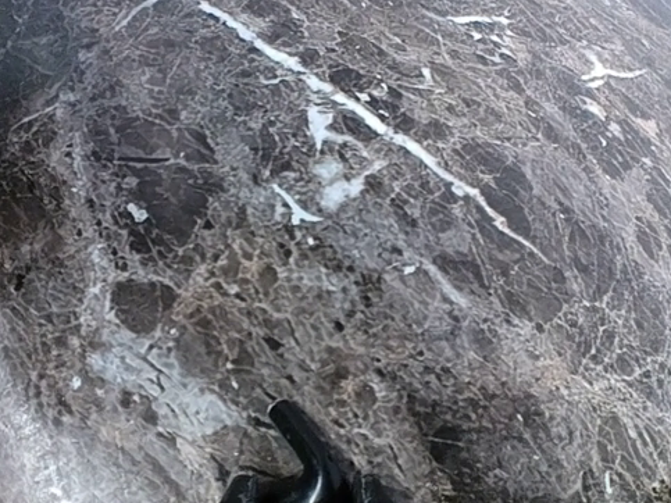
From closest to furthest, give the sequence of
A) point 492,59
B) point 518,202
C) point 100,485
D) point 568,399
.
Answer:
point 100,485
point 568,399
point 518,202
point 492,59

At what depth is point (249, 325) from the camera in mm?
117

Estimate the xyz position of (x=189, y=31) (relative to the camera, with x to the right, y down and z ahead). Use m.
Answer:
(-0.058, -0.090, 0.174)

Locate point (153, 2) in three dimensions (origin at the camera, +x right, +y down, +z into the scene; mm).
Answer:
(-80, -113, 184)

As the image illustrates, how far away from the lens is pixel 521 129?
0.563ft

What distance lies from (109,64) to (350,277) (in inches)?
4.87

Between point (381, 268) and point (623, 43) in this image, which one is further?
point (623, 43)

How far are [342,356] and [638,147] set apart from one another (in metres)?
0.17

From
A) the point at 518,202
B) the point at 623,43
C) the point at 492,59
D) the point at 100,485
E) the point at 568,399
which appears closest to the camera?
the point at 100,485

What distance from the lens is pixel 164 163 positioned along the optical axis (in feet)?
0.45

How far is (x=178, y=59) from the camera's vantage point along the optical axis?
164mm

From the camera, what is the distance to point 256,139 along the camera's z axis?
148mm

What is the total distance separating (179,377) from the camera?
107mm

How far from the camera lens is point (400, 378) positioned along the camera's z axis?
11.6 cm

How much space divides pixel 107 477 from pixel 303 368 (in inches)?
2.13

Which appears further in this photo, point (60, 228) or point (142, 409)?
point (60, 228)

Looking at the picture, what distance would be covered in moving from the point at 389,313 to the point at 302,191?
0.04 metres

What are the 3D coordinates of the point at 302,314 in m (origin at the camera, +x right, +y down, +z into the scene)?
(-0.008, 0.016, 0.121)

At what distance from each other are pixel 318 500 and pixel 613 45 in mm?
278

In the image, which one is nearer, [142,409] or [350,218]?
[142,409]

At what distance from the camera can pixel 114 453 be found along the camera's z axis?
9.5 centimetres

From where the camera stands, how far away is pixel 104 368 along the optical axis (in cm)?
10.5

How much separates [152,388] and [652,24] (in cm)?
37.6
